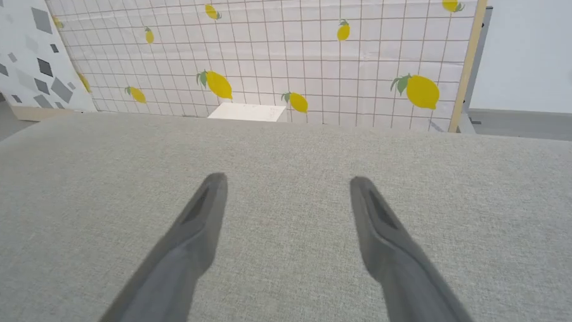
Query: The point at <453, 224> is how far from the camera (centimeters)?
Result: 24
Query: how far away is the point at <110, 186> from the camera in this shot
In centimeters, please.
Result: 31
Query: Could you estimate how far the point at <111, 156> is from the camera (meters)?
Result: 0.36
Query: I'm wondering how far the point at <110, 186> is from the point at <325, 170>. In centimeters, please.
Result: 22
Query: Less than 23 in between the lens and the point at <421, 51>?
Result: no
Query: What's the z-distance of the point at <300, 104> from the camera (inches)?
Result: 37
